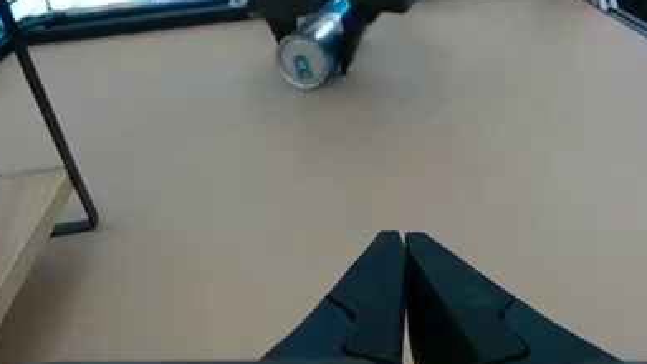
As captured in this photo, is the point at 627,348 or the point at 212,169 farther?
the point at 212,169

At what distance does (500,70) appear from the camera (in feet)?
1.72

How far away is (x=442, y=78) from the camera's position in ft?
1.72

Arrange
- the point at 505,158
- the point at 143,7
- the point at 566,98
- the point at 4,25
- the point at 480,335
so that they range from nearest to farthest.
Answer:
the point at 480,335
the point at 4,25
the point at 505,158
the point at 566,98
the point at 143,7

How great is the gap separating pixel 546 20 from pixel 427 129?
1.004 feet

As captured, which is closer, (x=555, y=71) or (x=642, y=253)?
(x=642, y=253)

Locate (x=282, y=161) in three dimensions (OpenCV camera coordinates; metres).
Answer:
(-0.032, -0.017, 0.428)

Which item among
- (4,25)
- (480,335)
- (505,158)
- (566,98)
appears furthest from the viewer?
(566,98)

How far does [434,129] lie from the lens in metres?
0.44

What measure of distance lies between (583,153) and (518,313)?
1.194 ft

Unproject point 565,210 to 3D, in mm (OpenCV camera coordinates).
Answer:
(156, 19, 338)

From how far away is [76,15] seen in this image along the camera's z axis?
79.8cm

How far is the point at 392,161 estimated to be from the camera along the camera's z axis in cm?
41.0

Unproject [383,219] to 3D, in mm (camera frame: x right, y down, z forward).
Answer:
(40, 24, 353)

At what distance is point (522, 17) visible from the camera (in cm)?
65.2

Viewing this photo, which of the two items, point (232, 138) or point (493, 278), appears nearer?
point (493, 278)

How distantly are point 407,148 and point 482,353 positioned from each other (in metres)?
0.37

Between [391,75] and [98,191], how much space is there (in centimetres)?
29.5

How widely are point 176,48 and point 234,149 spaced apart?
0.29 m

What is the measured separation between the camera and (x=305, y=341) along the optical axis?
64 millimetres

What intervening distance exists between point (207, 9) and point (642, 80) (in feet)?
1.84

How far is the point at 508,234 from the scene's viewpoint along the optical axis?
12.85 inches

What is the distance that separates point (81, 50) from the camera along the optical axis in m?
0.72
